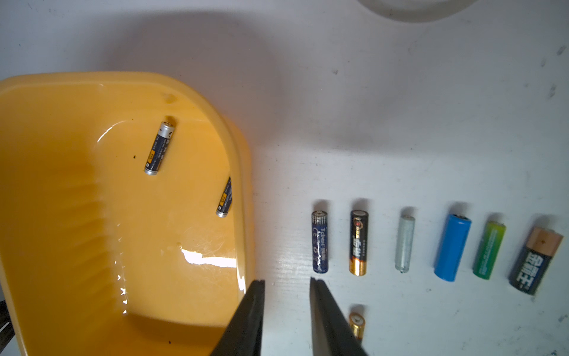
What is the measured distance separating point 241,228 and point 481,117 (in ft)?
0.607

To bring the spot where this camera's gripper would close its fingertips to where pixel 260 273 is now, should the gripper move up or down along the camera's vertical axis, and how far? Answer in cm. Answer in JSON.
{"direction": "down", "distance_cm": 3.3}

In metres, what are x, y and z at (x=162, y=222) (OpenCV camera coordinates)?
(-0.111, 0.039, 0.182)

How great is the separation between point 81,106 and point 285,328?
239 mm

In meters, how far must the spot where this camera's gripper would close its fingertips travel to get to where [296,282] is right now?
0.097

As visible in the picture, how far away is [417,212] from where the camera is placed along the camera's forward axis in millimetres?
162

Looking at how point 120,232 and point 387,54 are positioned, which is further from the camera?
point 120,232

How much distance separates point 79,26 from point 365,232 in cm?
27.6

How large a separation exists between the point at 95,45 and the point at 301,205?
20.9cm

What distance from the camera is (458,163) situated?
15.3cm

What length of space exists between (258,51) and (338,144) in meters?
0.090

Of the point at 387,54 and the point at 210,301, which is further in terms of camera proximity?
the point at 210,301

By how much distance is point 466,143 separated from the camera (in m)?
0.150

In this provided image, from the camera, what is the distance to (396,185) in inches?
6.30

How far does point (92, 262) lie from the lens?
17.5 cm

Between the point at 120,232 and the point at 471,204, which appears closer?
the point at 471,204

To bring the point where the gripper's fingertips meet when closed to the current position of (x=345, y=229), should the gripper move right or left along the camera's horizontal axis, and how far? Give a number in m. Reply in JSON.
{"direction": "right", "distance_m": 0.052}

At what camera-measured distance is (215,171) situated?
0.169 m

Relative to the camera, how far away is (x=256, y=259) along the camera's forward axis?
182 millimetres

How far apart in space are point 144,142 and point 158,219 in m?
0.065

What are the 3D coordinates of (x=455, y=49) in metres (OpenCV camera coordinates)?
(0.121, -0.084, 0.140)

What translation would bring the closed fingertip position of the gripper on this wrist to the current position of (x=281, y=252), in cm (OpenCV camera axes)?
(-0.3, 1.2, 8.4)

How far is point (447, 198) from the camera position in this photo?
0.158 meters

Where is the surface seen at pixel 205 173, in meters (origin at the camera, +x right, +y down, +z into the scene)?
(-0.067, -0.003, 0.170)

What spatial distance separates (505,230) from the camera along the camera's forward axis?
0.150 m
